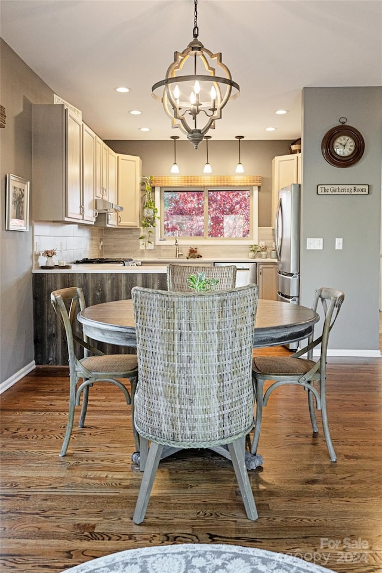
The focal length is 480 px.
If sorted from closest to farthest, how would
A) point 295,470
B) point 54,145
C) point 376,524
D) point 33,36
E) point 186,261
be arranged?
point 376,524 < point 295,470 < point 33,36 < point 54,145 < point 186,261

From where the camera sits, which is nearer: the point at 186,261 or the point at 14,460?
the point at 14,460

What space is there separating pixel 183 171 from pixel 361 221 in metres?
3.10

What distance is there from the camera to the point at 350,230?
186 inches

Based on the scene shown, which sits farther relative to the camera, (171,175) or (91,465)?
(171,175)

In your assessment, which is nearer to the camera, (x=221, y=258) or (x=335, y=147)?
(x=335, y=147)

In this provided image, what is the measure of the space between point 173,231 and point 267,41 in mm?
3849

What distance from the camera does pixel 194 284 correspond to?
2.43 metres

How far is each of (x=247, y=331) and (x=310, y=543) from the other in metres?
0.82

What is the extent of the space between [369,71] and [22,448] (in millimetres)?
4072

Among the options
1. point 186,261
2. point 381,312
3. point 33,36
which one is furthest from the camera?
point 381,312

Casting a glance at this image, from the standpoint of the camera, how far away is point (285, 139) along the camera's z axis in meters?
6.88

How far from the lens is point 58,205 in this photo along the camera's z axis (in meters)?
4.20

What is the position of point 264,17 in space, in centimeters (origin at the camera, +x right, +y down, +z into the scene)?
(49, -179, 316)

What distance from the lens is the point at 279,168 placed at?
639 cm

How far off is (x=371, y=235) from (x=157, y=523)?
12.2 feet

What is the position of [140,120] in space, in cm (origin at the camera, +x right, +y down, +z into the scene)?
(-61, -202, 581)

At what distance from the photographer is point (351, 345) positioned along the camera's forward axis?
4.82 m

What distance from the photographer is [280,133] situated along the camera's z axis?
651cm

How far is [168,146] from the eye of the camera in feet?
22.9

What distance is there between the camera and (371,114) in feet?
15.2

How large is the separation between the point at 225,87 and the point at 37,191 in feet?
6.88

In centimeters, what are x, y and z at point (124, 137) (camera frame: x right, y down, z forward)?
(-95, -213, 682)
